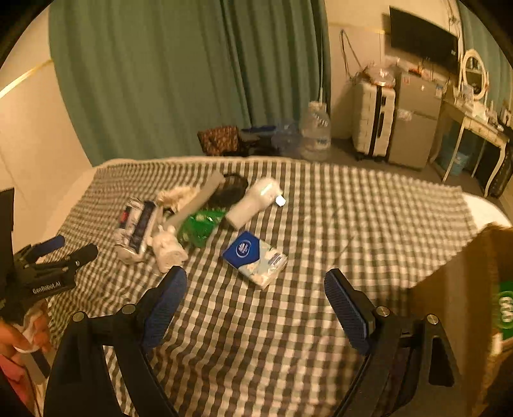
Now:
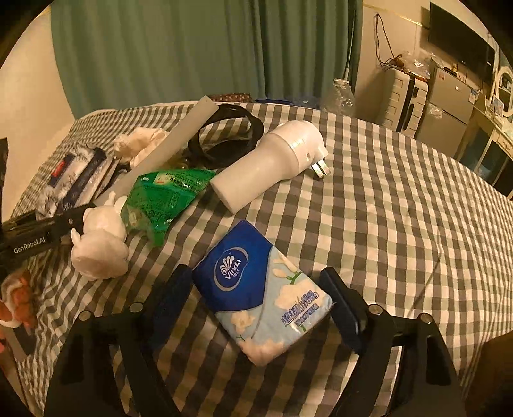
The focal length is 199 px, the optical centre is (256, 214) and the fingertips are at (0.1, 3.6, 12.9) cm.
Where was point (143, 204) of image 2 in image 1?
[191, 230]
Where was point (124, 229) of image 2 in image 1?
[180, 244]
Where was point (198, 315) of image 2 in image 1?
[227, 276]
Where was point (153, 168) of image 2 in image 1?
[191, 212]
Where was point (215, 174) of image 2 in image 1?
[225, 212]
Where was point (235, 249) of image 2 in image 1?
[244, 241]
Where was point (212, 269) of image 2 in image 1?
[234, 250]
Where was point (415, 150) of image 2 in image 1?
[346, 175]
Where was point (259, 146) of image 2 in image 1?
[246, 194]
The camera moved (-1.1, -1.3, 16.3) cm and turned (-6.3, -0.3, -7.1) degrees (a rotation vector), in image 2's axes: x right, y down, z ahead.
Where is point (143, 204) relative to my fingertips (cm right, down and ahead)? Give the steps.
Same point in image 1: (191, 230)
Lens distortion: too large to triangulate
Depth by eye ≈ 12.9 cm
Right of the camera ≈ -8.3 cm
Down from the camera ≈ -0.7 cm
Offset = (right, down, depth) - fingertips = (-8.3, -0.7, 12.9) - (0.1, 3.6, 12.9) = (-8.4, -4.3, 0.0) cm
Between the fingers? no
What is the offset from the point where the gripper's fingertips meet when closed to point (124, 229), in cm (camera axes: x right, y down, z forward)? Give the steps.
Same point in image 1: (180, 244)
Lens distortion: too large to triangulate
Depth by eye ≈ 14.1 cm
Right of the camera ≈ -11.2 cm
Down from the camera ≈ 1.3 cm
Offset = (right, down, depth) - fingertips = (-11.2, 1.3, 14.1) - (0.1, 3.6, 12.9) = (-11.3, -2.3, 1.2) cm
Between the fingers? no
